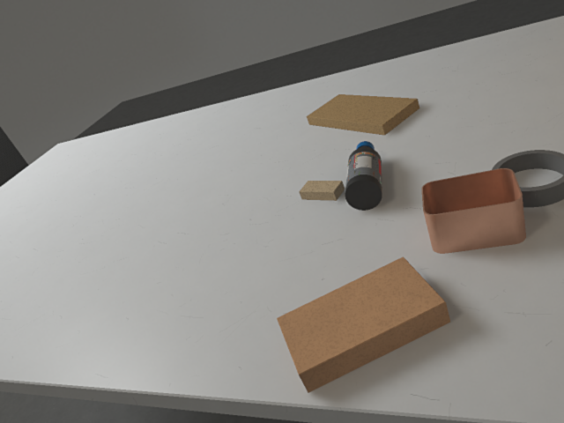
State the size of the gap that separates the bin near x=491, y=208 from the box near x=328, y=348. Around 0.046 m
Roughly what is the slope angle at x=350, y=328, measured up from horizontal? Around 0°
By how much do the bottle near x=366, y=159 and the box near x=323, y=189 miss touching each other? Around 0.013 m
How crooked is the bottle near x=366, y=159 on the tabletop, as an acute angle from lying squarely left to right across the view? Around 80°
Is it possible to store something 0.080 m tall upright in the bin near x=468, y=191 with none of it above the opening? No
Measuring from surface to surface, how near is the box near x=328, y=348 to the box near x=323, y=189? Around 0.211 m
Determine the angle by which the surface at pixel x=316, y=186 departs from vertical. Around 90°
